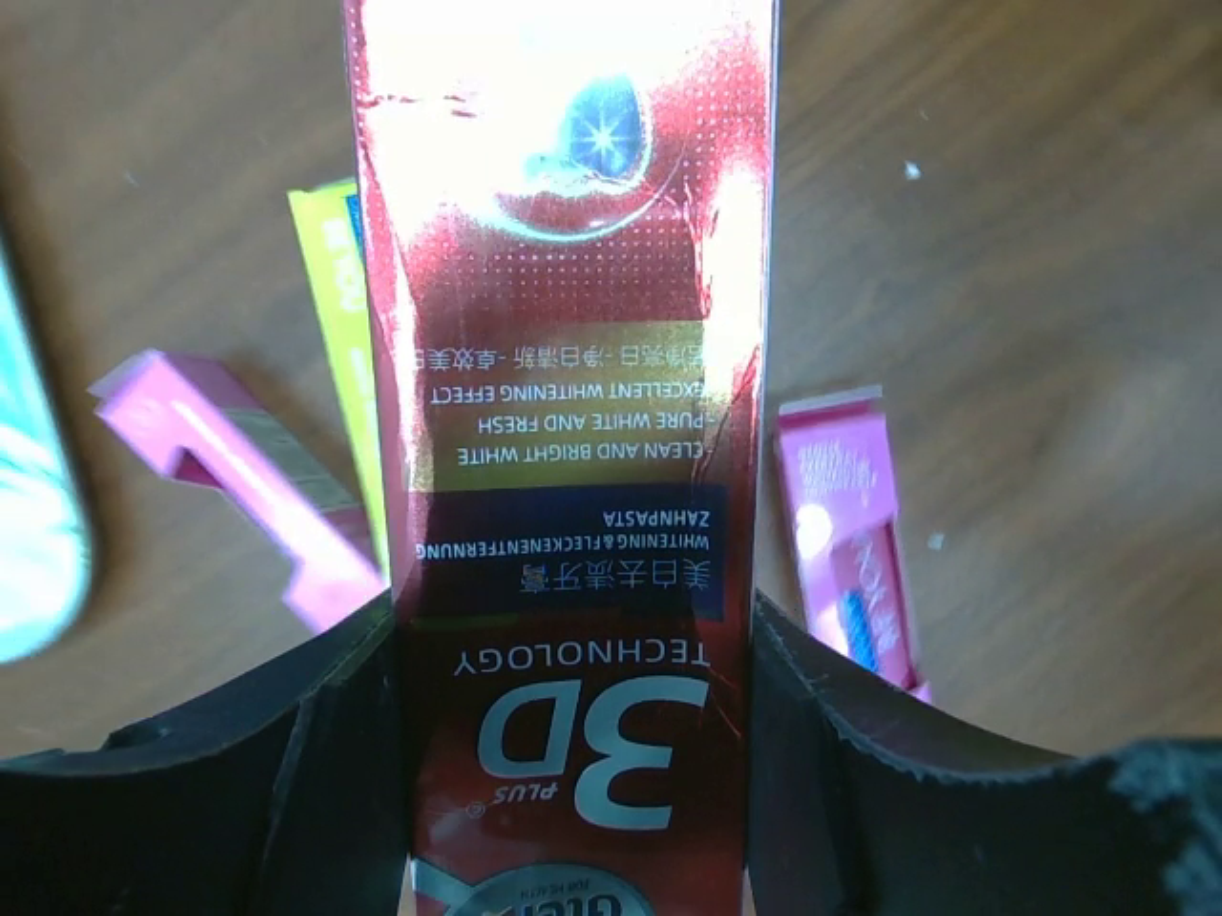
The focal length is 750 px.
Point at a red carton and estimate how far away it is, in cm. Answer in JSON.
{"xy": [566, 161], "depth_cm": 9.7}
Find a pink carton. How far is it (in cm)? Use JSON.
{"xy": [837, 478], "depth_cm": 25.5}
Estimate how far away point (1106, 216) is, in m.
0.27
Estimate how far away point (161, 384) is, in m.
0.26
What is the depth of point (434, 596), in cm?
10.7
